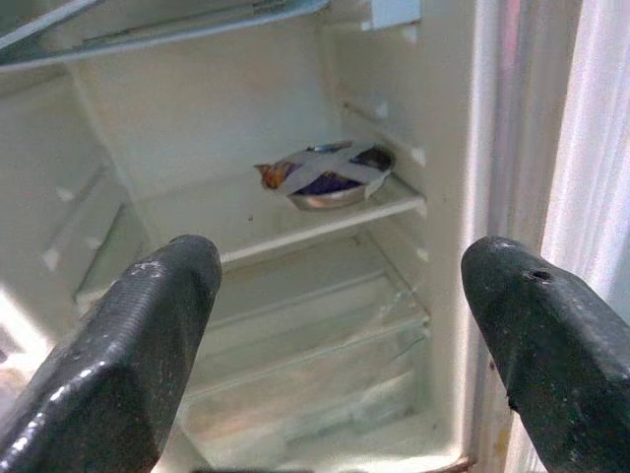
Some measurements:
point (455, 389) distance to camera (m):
0.521
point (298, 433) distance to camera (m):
0.598
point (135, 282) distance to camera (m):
0.071
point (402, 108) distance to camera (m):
0.430
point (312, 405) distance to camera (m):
0.575
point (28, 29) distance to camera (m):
0.298
